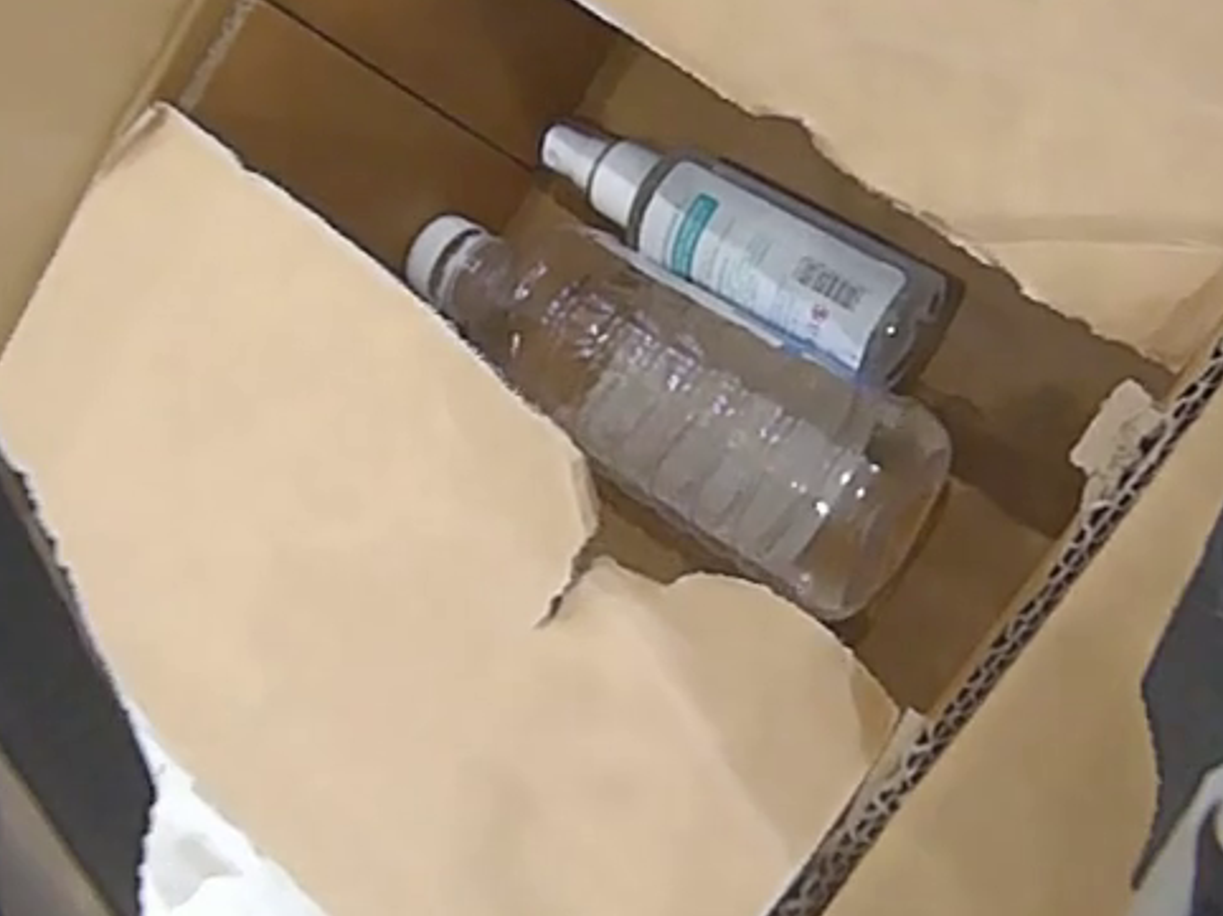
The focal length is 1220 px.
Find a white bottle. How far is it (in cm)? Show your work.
Position in the image: (719, 227)
Edges: (708, 293), (766, 182)
Apparent span = √((766 - 708)² + (293 - 182)²) = 125 px
True span ≈ 3.8 cm
Distance from the camera = focal length × true span / apparent span = 1220 × 3.8 / 125 = 37.1 cm
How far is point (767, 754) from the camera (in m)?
0.221
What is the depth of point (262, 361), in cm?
27.1
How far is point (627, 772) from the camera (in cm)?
22.7
